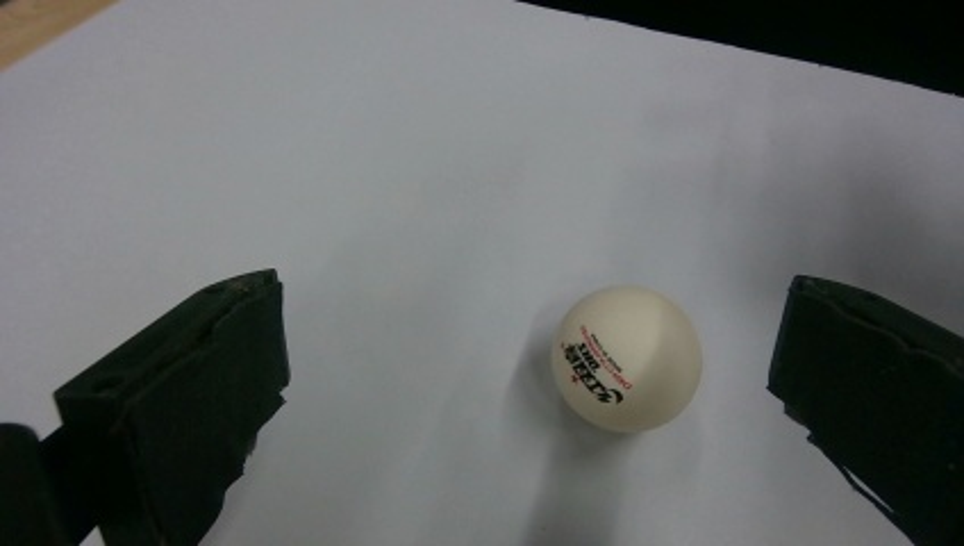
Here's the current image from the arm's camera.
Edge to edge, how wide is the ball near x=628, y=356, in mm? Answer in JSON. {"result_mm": 38}
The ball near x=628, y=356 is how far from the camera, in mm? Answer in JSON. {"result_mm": 117}
